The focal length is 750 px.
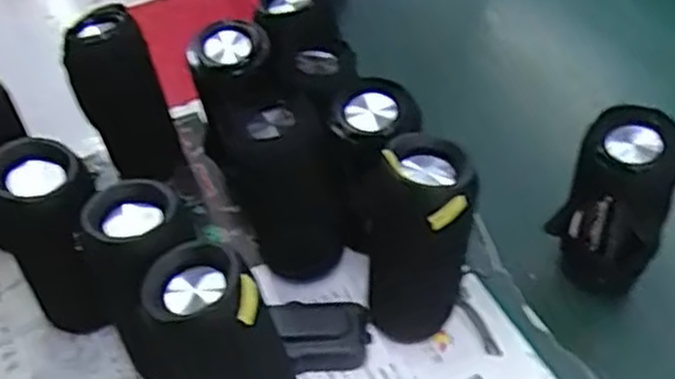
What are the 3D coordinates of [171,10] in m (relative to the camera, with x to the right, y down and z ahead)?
(-0.204, -0.220, 0.927)

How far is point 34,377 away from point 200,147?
0.829 ft

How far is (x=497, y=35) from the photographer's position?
1.361 meters

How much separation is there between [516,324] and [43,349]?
1.167ft

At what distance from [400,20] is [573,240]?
790 millimetres

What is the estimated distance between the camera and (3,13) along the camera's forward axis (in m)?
0.982

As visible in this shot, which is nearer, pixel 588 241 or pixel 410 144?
pixel 410 144

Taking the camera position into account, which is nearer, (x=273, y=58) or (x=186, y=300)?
(x=186, y=300)

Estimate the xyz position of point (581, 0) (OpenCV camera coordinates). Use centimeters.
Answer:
(40.3, -31.3, 124.7)

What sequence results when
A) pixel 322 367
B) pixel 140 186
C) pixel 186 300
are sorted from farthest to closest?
pixel 322 367, pixel 140 186, pixel 186 300

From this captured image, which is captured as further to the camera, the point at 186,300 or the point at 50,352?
the point at 50,352

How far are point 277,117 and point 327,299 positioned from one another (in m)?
0.148

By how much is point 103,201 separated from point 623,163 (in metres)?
0.329

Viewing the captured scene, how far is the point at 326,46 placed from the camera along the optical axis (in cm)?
57.6

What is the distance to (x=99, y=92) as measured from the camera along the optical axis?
64.5 cm

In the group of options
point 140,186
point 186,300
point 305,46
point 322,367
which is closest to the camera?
point 186,300

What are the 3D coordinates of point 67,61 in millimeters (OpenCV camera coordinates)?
(-224, -106, 624)

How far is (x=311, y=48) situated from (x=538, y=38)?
0.883 m

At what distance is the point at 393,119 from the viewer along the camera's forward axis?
0.513 metres

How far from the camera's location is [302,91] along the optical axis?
0.542 m

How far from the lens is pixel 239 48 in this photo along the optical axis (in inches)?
22.41

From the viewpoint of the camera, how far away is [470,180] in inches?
17.95

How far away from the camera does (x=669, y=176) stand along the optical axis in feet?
1.608
